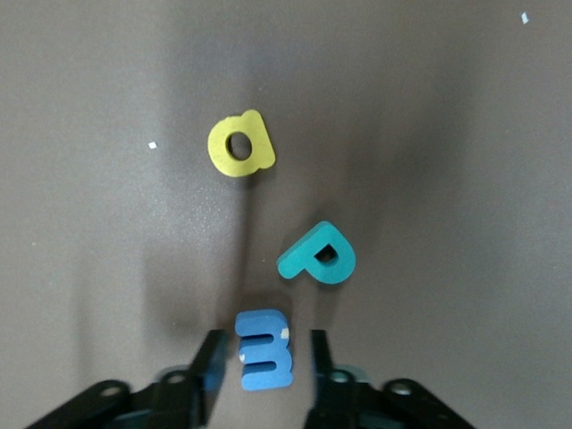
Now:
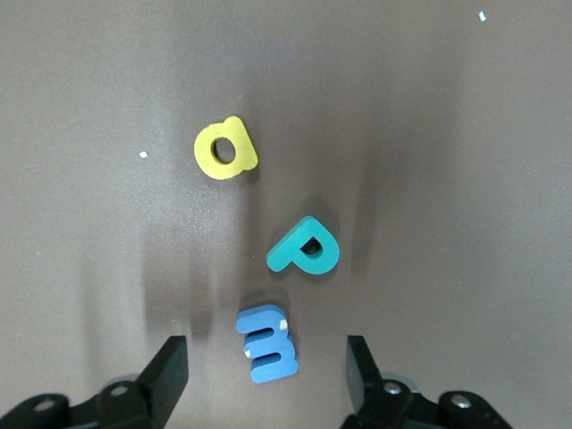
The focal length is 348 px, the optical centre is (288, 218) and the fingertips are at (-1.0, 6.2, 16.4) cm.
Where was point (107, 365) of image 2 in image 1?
[101, 366]
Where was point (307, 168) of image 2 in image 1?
[326, 170]
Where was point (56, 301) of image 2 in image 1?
[51, 296]
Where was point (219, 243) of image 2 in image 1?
[227, 244]
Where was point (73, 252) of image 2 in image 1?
[71, 245]
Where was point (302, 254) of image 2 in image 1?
[316, 261]
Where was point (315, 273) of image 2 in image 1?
[327, 282]
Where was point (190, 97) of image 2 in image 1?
[207, 87]
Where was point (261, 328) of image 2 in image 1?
[261, 333]
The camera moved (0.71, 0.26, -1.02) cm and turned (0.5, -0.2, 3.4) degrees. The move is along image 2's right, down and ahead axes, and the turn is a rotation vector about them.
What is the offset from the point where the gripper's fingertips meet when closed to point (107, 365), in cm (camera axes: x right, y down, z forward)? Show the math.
Same point in image 1: (101, 366)
Lens distortion: small
Corrected for the turn = (101, 366) rotated by (-0.5, 0.2, -3.4) degrees = (111, 380)
Shift in y = 380 - 365 = 15 px
Pixels from centre = 380 - 218 = 162 px
Depth = (focal length × move down - pixels from centre × move ahead) / shift = (348 × 0.26 - 162 × (-1.02)) / 15 = (90.48 - (-165.24)) / 15 = 255.72 / 15 = 17.0 cm
Right of the camera = (x - centre x) × depth / focal length = (107 - 288) × 17.0 / 348 = -8.8 cm
Down from the camera = (y - centre y) × depth / focal length = (365 - 218) × 17.0 / 348 = 7.2 cm
From the fingertips = (right, down, depth) - fingertips = (-8.8, 7.2, 17.0) - (-1.0, 6.2, 16.4) = (-7.8, 1.0, 0.6) cm
Is that point where the fingertips would close? no
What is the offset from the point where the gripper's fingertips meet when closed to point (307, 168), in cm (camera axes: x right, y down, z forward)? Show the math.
Same point in image 1: (326, 170)
Lens distortion: small
Corrected for the turn = (326, 170) rotated by (-0.5, 0.2, -3.4) degrees = (324, 171)
Shift in x = 324 - 307 = 17 px
Pixels from centre = 324 - 288 = 36 px
Depth = (focal length × move right - pixels from centre × move ahead) / shift = (348 × 0.71 - 36 × (-1.02)) / 17 = (247.08 - (-36.72)) / 17 = 283.8 / 17 = 16.7 cm
Right of the camera = (x - centre x) × depth / focal length = (307 - 288) × 16.7 / 348 = 0.9 cm
Down from the camera = (y - centre y) × depth / focal length = (168 - 218) × 16.7 / 348 = -2.4 cm
From the fingertips = (right, down, depth) - fingertips = (0.9, -2.4, 16.7) - (-1.0, 6.2, 16.4) = (1.9, -8.6, 0.3) cm
Is that point where the fingertips would close? no
